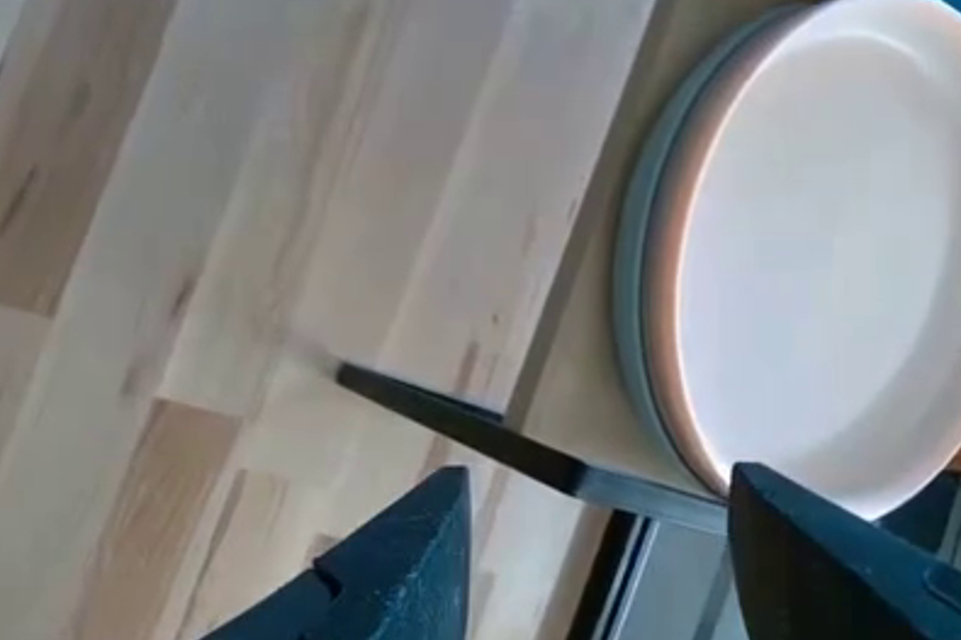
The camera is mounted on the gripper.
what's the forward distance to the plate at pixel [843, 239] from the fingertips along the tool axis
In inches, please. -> About 7.7 in.
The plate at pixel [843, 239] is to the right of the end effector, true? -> yes
